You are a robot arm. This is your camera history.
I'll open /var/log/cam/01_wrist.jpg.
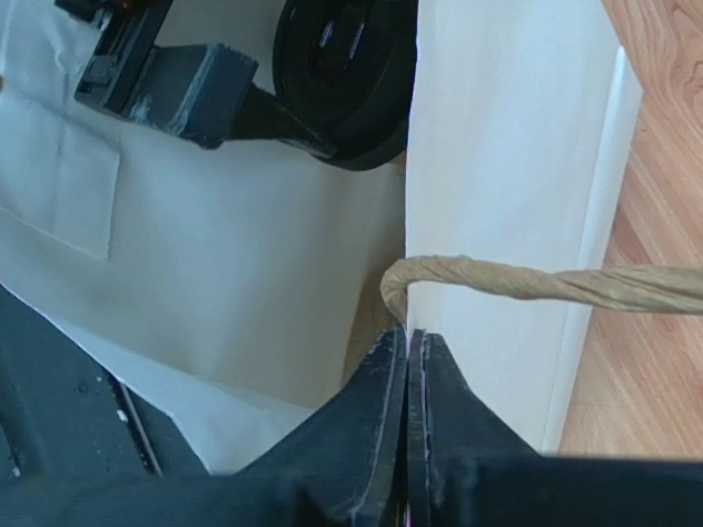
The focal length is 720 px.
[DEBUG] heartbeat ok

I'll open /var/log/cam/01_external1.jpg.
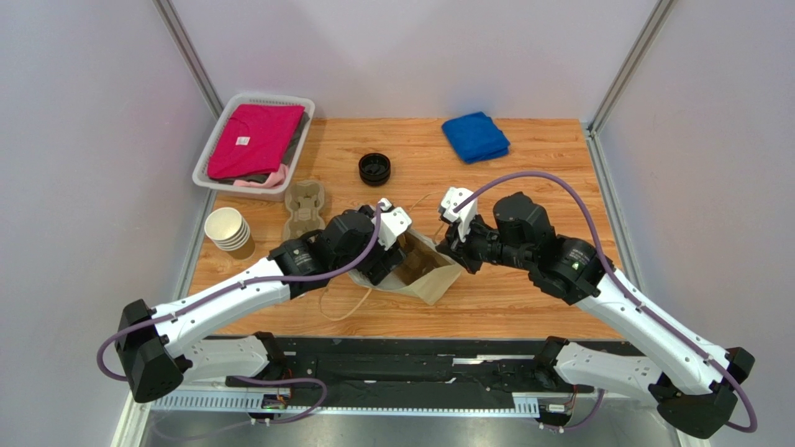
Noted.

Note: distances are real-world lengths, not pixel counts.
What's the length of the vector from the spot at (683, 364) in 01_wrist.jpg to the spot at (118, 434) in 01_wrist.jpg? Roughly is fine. From the spot at (683, 364) in 01_wrist.jpg to the spot at (118, 434) in 01_wrist.jpg it is 324 millimetres.
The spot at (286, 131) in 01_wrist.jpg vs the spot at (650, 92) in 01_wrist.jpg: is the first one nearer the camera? yes
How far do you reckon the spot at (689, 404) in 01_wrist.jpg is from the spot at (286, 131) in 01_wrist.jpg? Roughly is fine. The actual distance between the spot at (689, 404) in 01_wrist.jpg and the spot at (286, 131) in 01_wrist.jpg is close to 300 millimetres.
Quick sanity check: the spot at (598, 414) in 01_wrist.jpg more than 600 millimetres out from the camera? no
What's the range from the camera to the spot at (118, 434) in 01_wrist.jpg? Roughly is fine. From the look of it, the spot at (118, 434) in 01_wrist.jpg is 407 millimetres from the camera.
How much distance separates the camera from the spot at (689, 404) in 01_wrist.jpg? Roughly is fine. The image puts the spot at (689, 404) in 01_wrist.jpg at a depth of 399 millimetres.
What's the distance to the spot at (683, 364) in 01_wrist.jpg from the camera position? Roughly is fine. The range from the camera to the spot at (683, 364) in 01_wrist.jpg is 403 millimetres.
